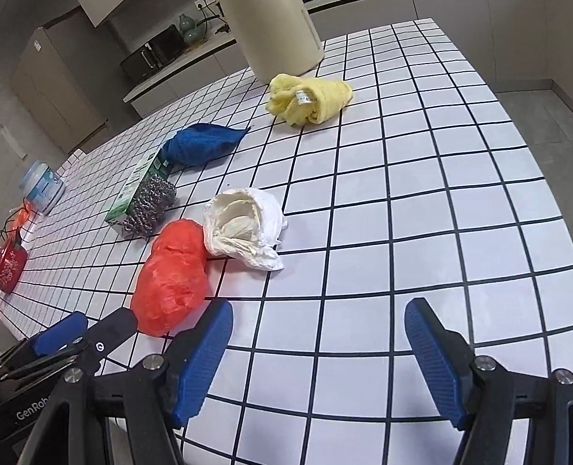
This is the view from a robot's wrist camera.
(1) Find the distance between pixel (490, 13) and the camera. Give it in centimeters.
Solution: 98.2cm
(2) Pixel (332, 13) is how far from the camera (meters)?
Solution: 1.250m
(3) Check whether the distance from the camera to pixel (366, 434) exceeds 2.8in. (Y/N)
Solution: Y
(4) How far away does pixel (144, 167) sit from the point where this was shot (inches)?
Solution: 15.3in
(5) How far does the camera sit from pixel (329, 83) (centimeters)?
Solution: 29.7cm
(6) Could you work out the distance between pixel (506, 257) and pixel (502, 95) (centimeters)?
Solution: 191.0cm
